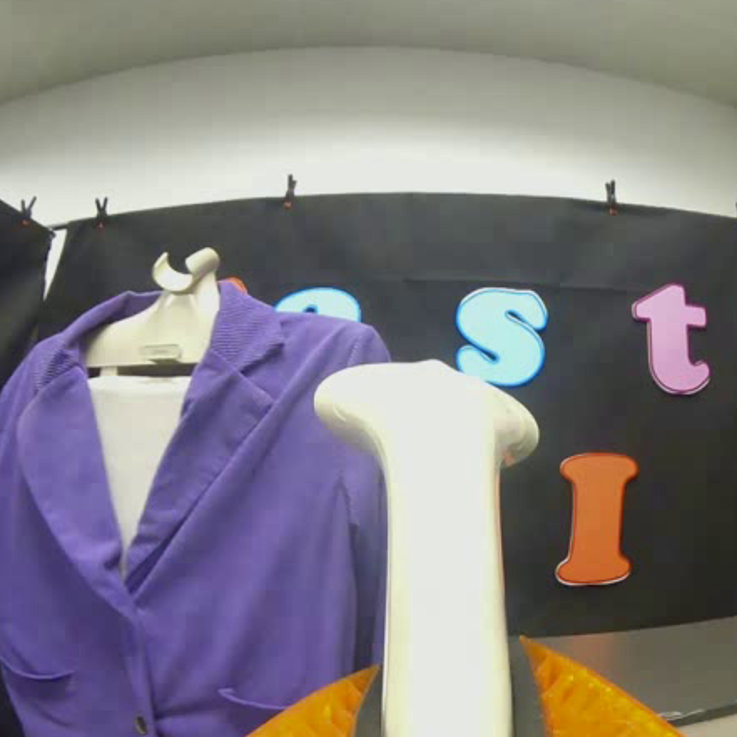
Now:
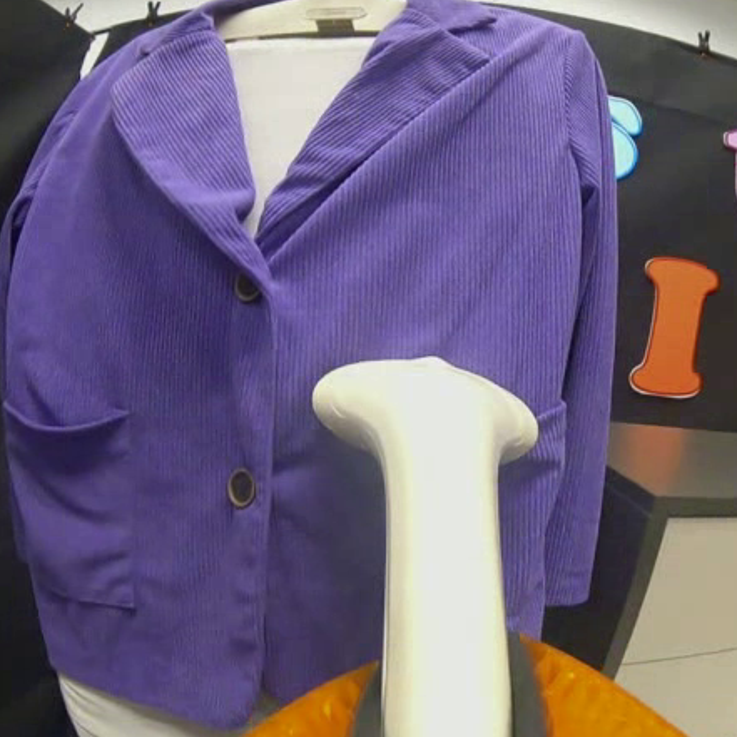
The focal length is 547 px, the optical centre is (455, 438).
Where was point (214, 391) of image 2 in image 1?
[118, 672]
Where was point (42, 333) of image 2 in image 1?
[13, 615]
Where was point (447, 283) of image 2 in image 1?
[249, 612]
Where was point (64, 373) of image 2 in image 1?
[31, 643]
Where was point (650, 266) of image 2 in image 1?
[565, 466]
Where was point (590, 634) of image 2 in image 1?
out of view
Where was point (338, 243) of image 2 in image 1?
[174, 582]
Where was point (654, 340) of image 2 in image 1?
[576, 534]
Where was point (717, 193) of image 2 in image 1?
[630, 372]
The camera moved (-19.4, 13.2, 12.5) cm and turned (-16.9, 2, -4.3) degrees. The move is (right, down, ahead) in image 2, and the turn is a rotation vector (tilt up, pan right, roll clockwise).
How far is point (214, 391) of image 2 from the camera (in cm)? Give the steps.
Same point in image 1: (118, 672)
Lens distortion: too large to triangulate
Estimated depth ≈ 30.2 cm
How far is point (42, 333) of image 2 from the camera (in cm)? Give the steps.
Same point in image 1: (13, 615)
Lens distortion: too large to triangulate
Estimated depth ≈ 28.2 cm
